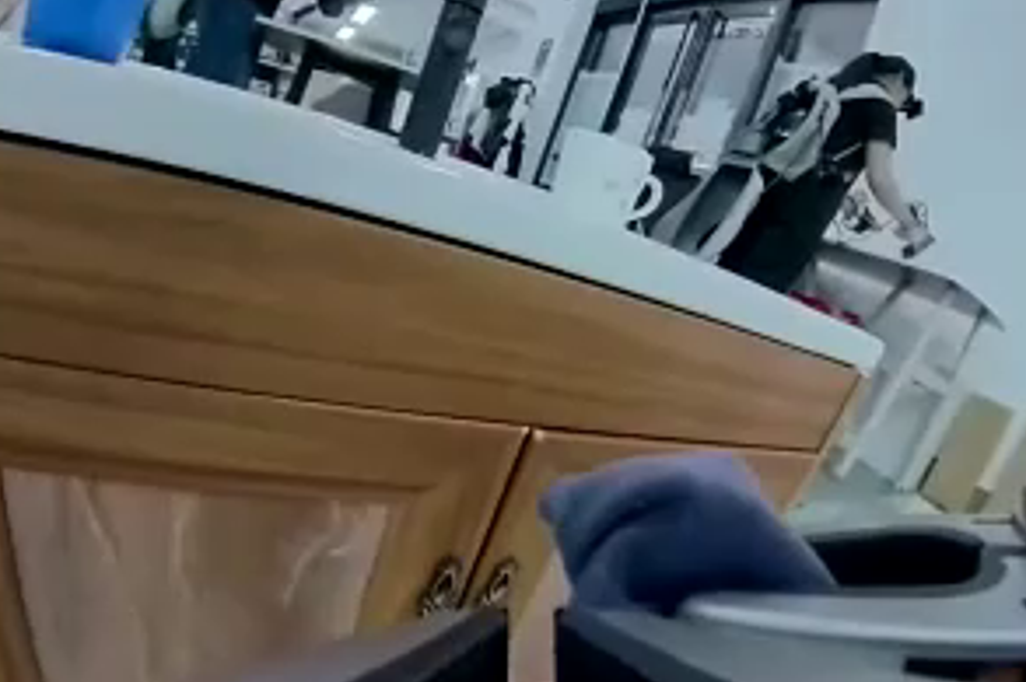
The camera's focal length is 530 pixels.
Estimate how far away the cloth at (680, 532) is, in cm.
14.7
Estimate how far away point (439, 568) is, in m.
0.26
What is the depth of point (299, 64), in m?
1.74
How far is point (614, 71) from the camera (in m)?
4.45
